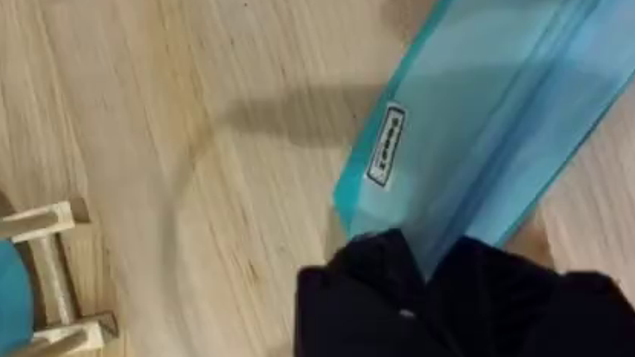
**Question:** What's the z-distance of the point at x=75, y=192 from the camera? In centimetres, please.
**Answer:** 31.1

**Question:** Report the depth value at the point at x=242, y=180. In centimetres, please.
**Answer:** 29.3

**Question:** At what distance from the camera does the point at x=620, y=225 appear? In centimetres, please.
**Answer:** 26.1

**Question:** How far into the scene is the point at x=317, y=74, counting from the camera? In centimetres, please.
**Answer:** 28.2

